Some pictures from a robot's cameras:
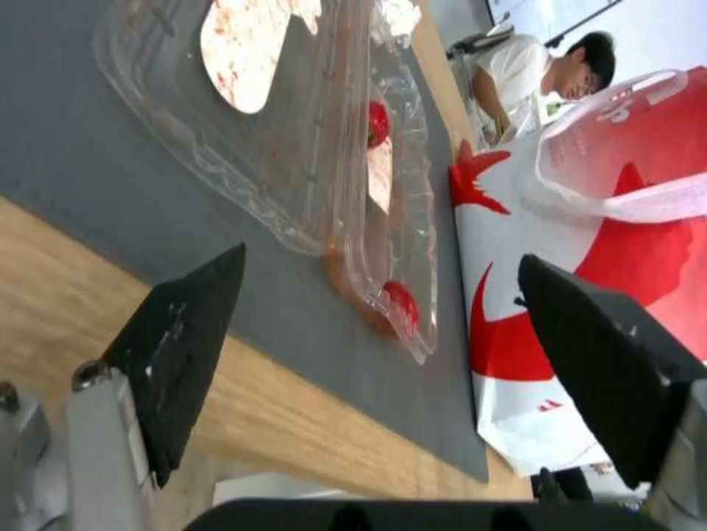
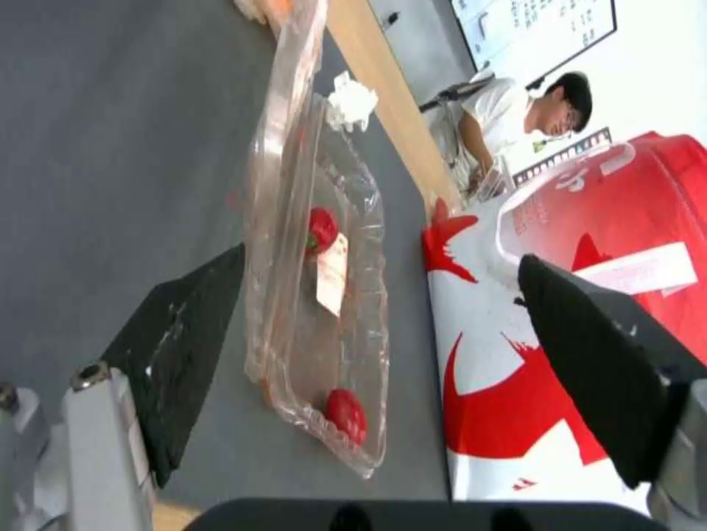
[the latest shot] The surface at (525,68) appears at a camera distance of 306.6 centimeters.
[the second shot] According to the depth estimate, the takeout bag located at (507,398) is 34.1 centimeters from the camera.
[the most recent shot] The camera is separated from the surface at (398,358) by 34.5 centimeters.
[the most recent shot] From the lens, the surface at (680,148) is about 29.5 centimeters away.
